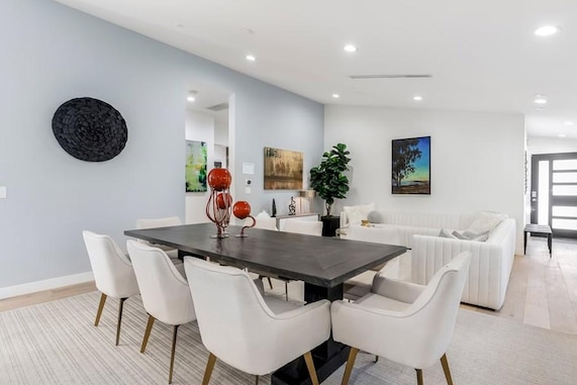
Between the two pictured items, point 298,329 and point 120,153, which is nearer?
point 298,329

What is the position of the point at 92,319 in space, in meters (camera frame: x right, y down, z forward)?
(-1.71, 1.11, 2.89)

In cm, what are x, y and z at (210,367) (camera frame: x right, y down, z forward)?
(-40, 91, 170)

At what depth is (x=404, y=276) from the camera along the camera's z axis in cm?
387

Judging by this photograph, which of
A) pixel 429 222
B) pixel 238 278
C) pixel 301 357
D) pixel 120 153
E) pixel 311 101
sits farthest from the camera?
pixel 311 101

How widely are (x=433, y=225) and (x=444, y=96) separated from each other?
2398 millimetres

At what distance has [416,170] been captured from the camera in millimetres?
6526

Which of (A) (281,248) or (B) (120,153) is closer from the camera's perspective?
(A) (281,248)

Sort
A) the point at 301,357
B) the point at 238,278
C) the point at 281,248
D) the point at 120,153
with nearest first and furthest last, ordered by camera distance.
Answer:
the point at 238,278 → the point at 301,357 → the point at 281,248 → the point at 120,153

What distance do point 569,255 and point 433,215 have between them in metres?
2.35

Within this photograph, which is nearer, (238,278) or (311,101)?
(238,278)

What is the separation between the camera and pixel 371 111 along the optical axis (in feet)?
23.2

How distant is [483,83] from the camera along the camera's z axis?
4.12 m

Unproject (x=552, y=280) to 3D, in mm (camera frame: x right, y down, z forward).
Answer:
(3425, 1141, 4086)

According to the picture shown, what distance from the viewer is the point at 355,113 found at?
23.8 ft

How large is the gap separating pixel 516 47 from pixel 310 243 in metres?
2.63

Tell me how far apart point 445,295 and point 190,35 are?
4.22 meters

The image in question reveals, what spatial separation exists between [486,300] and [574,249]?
4698mm

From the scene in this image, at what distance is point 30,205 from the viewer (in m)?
3.59

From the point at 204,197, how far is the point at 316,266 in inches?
224

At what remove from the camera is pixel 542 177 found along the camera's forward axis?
298 inches

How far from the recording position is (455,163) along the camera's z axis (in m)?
6.15

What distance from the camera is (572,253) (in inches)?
225
